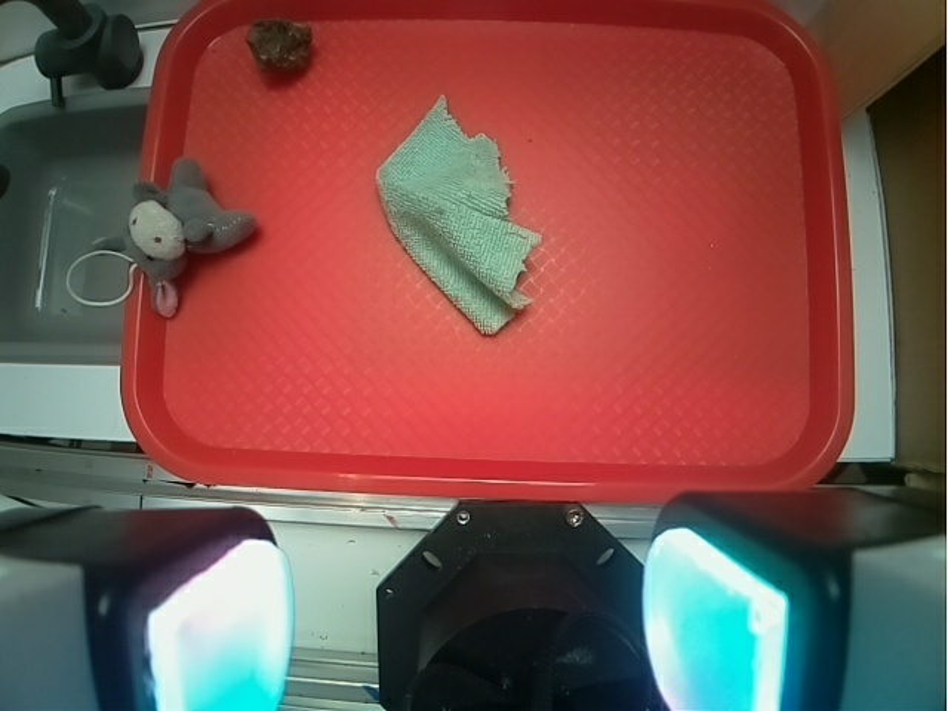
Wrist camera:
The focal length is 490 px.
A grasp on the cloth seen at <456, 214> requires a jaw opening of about 6.9 centimetres.
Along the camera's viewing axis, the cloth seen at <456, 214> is 25.0 centimetres out.
